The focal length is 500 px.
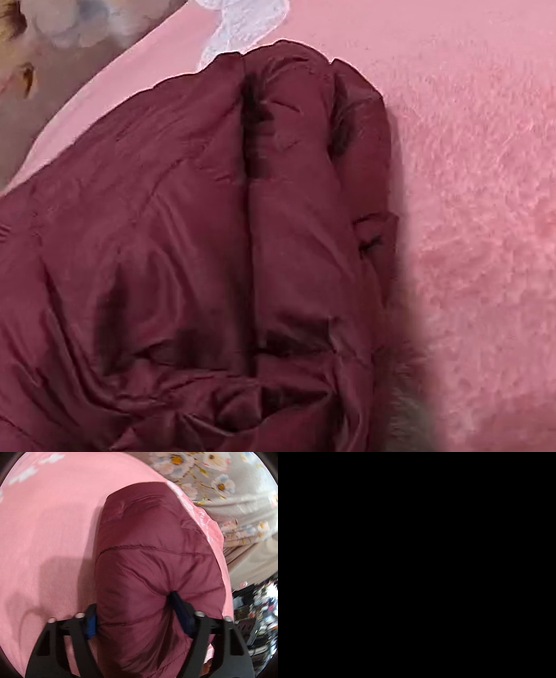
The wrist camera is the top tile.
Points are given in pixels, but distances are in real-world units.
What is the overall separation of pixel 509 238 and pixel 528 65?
0.282ft

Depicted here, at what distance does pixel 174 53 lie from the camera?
0.531 meters

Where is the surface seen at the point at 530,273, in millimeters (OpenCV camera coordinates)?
(67, 9, 122)

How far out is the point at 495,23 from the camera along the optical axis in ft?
0.682

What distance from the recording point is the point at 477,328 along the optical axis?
0.124m

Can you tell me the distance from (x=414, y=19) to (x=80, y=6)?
50.5 cm

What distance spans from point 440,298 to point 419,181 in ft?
0.170

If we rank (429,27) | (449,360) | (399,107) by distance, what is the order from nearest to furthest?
(449,360) → (399,107) → (429,27)

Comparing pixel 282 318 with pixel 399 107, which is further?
pixel 399 107

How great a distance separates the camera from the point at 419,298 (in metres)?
0.143

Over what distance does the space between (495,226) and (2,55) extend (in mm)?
670

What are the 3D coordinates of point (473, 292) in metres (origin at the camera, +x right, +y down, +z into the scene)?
(0.054, 0.016, 0.131)

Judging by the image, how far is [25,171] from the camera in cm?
67.1

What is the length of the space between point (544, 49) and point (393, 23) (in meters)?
0.110

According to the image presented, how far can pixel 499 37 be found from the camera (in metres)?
0.199

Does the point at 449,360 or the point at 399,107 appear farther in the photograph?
the point at 399,107

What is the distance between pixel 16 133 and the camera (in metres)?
0.689

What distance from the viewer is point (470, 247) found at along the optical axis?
14.2 cm

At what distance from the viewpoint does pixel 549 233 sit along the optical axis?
0.412 feet

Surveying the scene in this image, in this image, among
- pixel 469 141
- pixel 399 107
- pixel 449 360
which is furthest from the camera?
pixel 399 107

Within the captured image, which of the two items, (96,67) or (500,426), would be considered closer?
(500,426)

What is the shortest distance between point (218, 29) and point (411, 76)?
32.2 cm

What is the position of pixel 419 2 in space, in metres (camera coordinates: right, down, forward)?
(0.080, -0.134, 0.267)
